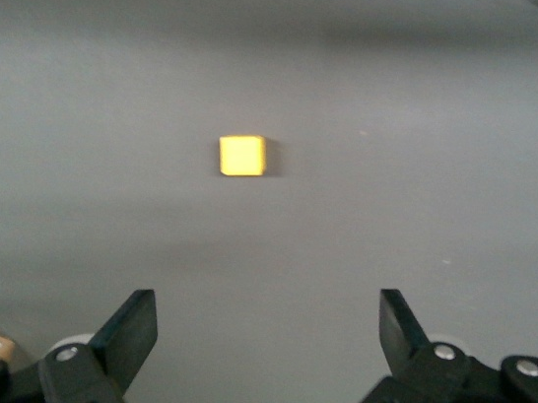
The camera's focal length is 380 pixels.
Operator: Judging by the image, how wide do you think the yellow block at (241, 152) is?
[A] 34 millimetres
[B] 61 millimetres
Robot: [B]
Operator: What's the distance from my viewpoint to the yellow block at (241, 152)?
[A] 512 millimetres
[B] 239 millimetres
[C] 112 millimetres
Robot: [A]
